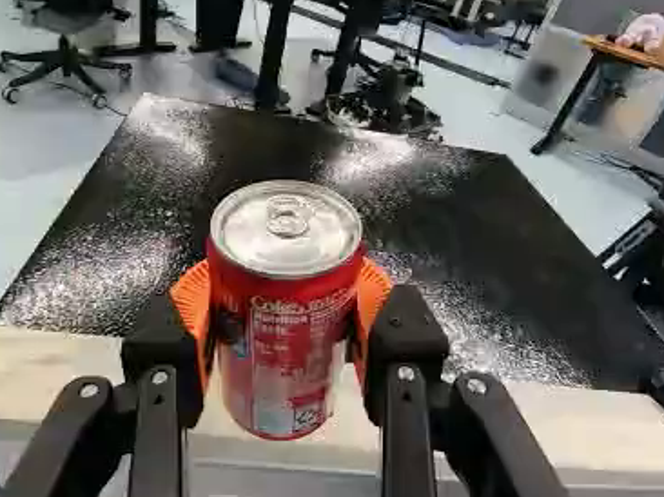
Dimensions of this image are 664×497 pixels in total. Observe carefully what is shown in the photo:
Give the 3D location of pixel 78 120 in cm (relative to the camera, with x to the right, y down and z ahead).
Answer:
(-115.7, -58.0, 181.4)

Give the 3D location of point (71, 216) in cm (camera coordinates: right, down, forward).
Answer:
(-18.7, -2.2, 29.2)

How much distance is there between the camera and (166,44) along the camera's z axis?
9.002 ft

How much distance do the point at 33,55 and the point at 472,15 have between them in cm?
469.0

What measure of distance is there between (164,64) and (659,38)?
2882 mm

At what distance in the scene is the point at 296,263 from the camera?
0.156 m

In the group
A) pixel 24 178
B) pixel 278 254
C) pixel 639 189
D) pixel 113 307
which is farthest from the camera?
pixel 639 189

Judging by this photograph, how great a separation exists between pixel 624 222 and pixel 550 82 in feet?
4.086

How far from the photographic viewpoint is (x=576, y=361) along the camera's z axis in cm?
32.4

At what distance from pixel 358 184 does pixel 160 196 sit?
0.193 metres

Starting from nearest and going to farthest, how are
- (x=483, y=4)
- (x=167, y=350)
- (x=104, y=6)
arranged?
1. (x=167, y=350)
2. (x=104, y=6)
3. (x=483, y=4)

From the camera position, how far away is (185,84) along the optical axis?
93.94 inches

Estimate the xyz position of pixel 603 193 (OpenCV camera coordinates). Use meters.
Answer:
(1.558, -0.333, 2.668)

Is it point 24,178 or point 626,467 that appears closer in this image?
point 626,467

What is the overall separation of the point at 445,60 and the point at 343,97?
90.11 inches

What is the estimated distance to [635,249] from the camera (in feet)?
3.876

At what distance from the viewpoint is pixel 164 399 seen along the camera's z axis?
120 millimetres

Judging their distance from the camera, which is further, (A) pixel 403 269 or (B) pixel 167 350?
(A) pixel 403 269

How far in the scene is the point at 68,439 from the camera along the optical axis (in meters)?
0.107

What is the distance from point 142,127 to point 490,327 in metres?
0.359

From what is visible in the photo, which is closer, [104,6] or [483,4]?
[104,6]

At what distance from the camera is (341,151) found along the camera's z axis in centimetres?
48.3

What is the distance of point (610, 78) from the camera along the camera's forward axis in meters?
2.980
